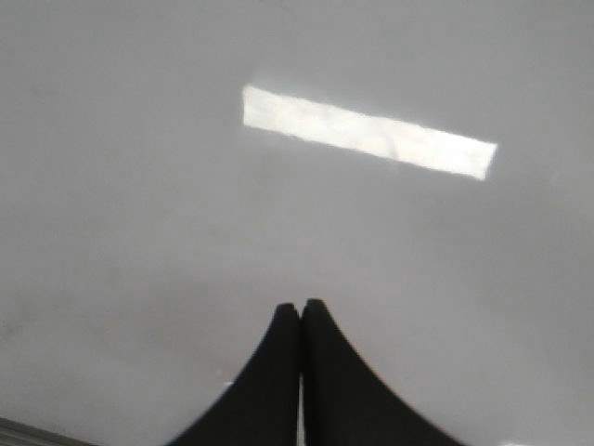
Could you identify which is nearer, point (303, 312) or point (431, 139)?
point (303, 312)

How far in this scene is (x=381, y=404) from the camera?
71 millimetres

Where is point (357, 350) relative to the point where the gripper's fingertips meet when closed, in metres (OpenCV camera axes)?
(0.024, 0.027, 0.079)

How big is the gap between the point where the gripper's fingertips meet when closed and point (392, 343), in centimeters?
9.1

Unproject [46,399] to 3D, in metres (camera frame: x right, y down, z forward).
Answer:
(-0.104, 0.076, 0.189)

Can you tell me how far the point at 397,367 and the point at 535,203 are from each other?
99 millimetres

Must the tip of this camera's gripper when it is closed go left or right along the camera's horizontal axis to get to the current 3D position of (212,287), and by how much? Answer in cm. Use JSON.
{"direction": "left", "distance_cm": 4.0}

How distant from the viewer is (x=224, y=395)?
75 millimetres

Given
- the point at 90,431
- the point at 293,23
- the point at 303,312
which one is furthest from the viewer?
the point at 293,23

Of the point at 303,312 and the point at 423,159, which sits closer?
the point at 303,312

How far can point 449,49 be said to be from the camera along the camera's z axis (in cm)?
23.0

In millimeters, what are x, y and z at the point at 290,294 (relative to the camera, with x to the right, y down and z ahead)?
(-4, 36, 201)

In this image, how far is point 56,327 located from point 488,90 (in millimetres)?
227

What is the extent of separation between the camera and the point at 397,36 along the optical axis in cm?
23.0

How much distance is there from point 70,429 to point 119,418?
0.064 feet

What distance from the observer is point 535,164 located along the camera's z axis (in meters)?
0.22

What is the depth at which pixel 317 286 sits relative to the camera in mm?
202

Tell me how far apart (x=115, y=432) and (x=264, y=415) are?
0.488ft

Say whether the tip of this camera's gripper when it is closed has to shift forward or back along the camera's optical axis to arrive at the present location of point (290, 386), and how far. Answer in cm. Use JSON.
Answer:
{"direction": "back", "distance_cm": 4.0}

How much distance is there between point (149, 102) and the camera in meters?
0.22

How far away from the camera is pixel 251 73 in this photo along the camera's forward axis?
22.3cm

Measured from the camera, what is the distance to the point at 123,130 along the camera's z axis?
215 mm

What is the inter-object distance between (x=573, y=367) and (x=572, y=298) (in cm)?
2.9

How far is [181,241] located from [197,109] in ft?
0.21

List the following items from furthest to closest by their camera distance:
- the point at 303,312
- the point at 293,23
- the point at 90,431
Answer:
the point at 293,23, the point at 90,431, the point at 303,312

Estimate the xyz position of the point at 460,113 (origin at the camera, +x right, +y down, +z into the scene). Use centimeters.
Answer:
(7.8, -4.8, 22.2)
